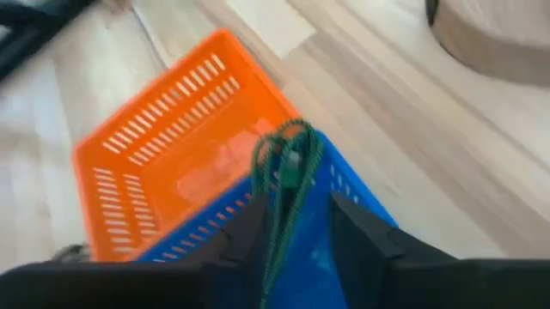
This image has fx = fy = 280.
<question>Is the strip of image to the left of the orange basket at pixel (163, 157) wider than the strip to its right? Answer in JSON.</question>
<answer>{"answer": "no"}</answer>
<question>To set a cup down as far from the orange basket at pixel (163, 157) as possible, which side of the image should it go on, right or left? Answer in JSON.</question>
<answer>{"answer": "right"}</answer>
